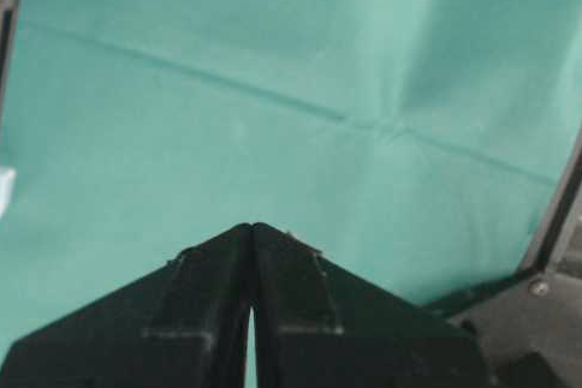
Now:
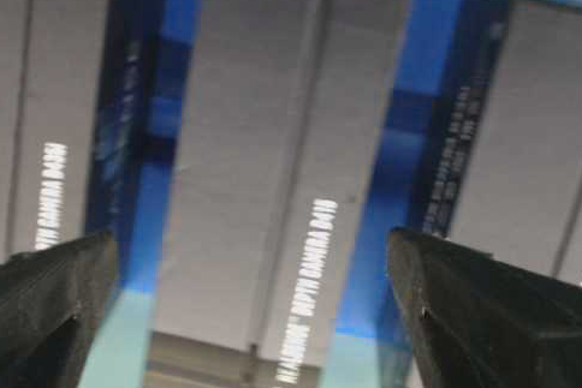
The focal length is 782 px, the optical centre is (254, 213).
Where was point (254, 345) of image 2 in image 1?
out of view
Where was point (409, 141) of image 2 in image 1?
out of view
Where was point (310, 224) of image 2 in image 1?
out of view
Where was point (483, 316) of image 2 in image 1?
on the gripper
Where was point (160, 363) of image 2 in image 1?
out of view
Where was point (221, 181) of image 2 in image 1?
out of view
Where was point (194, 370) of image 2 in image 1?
out of view
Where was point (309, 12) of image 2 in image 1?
out of view
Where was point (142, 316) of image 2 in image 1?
out of view
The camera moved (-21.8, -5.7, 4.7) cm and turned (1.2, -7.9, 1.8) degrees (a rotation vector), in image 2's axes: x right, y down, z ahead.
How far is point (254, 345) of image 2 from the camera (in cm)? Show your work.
Match in image 1: out of view, so can't triangulate
Depth by eye ≈ 23.8 cm
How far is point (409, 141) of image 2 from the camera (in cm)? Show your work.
Match in image 1: out of view, so can't triangulate
Depth by eye ≈ 30.4 cm
